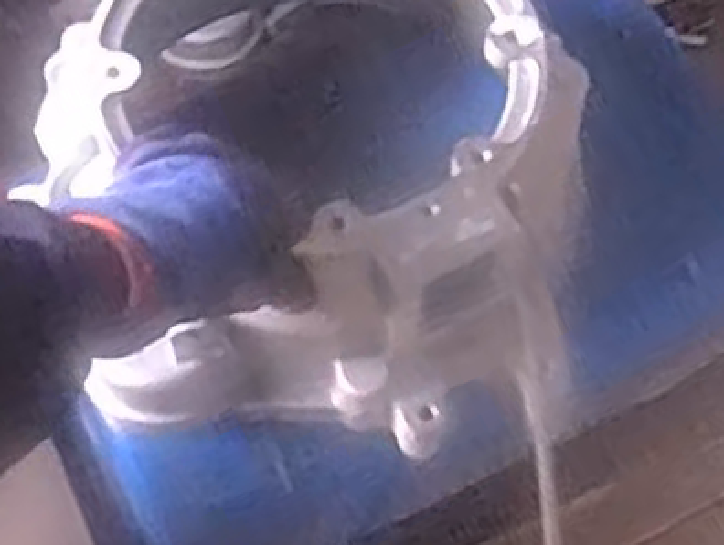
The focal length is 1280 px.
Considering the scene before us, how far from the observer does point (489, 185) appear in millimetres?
646

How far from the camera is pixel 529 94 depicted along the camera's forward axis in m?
0.679

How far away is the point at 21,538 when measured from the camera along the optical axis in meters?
0.895

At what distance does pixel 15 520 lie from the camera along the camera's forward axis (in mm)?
900

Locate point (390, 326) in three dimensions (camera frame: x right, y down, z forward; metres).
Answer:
(0.014, 0.027, 0.655)

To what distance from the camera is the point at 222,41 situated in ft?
3.477

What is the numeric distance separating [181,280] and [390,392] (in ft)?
0.578

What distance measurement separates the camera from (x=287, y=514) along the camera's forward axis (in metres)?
0.760

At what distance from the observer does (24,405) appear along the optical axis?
1.513 feet

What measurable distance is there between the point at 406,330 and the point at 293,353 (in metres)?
0.061

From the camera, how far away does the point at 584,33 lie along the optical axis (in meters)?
0.868

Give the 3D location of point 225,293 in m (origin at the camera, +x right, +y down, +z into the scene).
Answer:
(-0.061, 0.009, 0.571)

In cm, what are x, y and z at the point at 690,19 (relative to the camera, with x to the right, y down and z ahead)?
(29.5, -22.9, 115.3)

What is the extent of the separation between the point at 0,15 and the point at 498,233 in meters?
0.611

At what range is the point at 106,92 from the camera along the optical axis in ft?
2.206

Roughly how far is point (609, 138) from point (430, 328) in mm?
241
